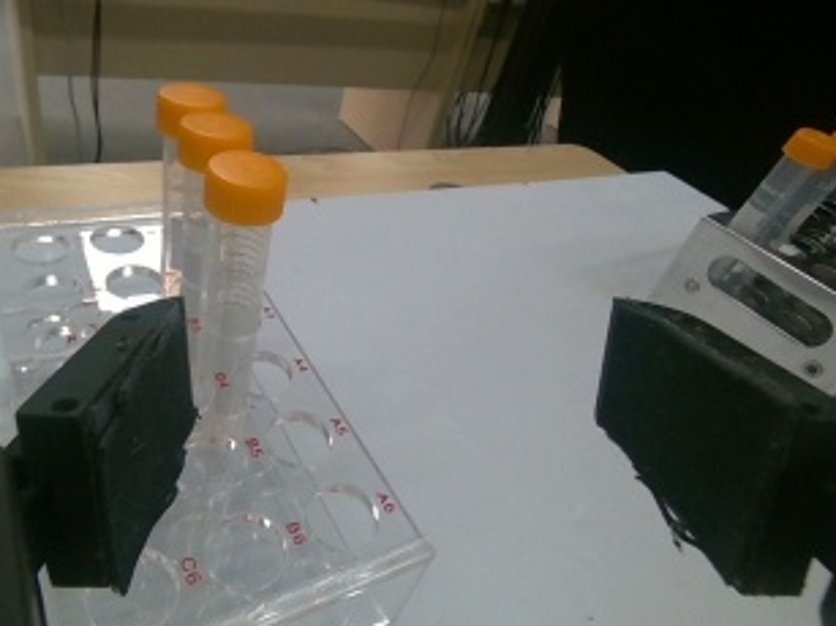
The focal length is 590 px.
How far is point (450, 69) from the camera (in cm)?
168.8
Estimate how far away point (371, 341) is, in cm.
29.6
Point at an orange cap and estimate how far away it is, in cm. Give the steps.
Position in the image: (243, 189)
Edge pixels: (205, 187), (284, 187)
Size in the image = 284 - 205 = 79 px
Physical size: about 1.9 cm
Distance from the camera = focal length * physical size / size in the image = 590 * 1.9 / 79 = 14.2 cm
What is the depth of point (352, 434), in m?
0.16
